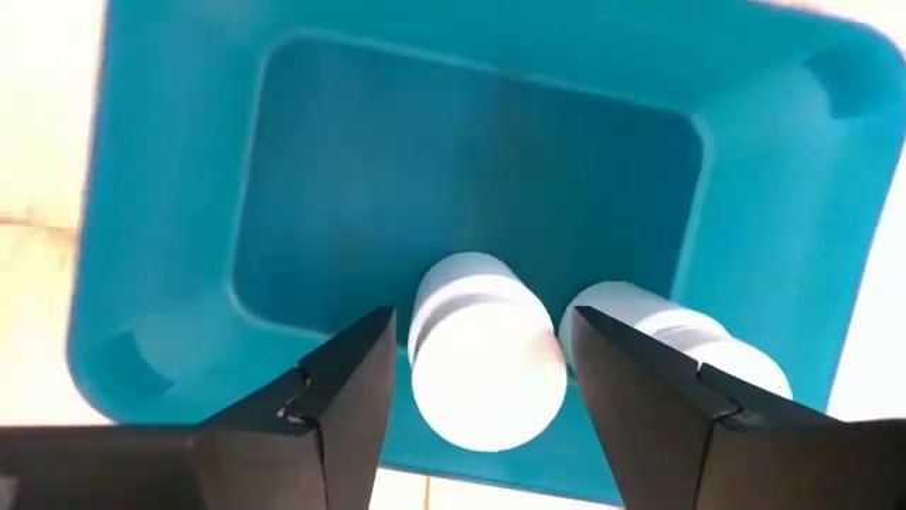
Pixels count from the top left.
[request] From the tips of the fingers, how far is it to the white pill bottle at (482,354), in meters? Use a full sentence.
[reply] The Euclidean distance from the gripper fingertips to the white pill bottle at (482,354) is 0.01 m.
